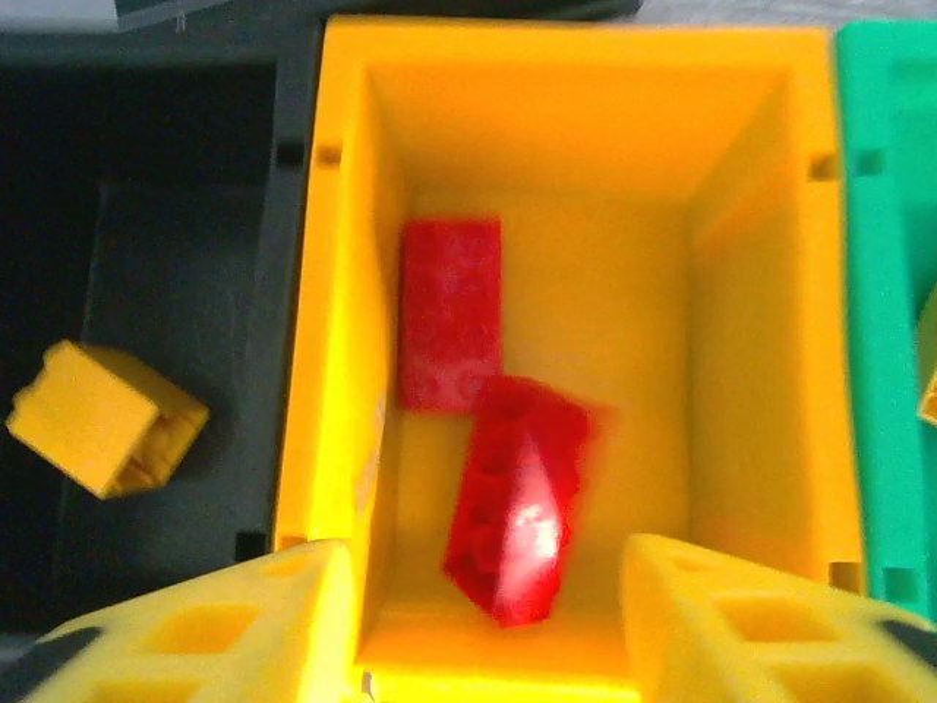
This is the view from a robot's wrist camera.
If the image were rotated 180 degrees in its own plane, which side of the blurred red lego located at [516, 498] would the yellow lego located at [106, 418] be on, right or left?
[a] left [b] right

[b]

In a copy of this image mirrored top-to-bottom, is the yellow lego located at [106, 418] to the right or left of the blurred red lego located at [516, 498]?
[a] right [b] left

[b]

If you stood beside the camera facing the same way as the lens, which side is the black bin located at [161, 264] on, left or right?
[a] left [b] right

[a]

